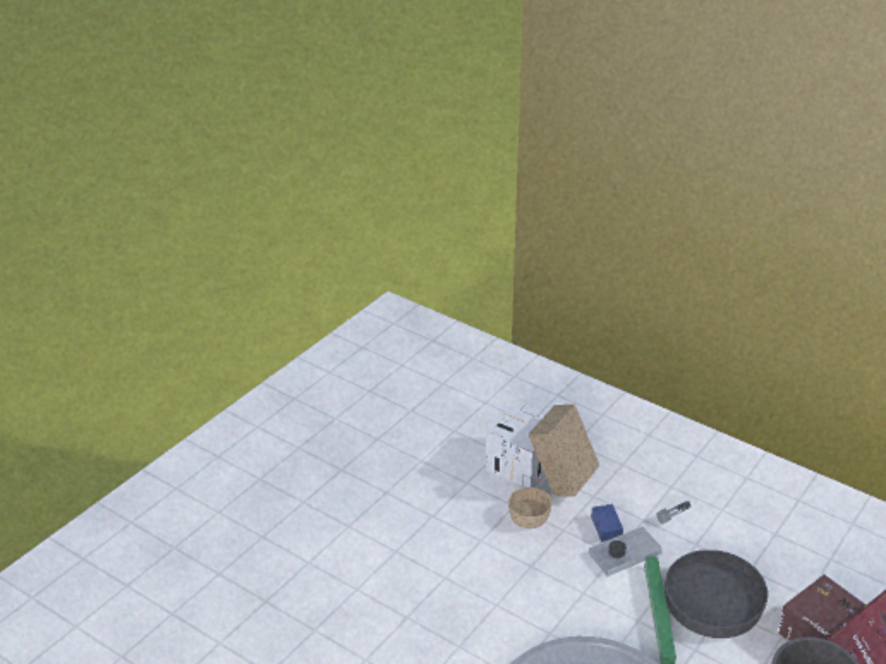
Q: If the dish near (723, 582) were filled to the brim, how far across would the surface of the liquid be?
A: about 3 inches
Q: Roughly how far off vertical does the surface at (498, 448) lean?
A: about 1°
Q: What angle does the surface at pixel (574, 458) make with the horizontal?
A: about 64°
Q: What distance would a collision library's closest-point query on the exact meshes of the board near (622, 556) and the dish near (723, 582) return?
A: about 1 inch
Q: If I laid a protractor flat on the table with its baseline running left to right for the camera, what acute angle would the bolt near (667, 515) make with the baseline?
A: about 30°
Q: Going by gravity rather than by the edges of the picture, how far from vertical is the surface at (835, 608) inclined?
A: about 90°
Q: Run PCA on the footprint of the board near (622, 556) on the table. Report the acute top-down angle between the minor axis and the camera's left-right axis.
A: about 63°
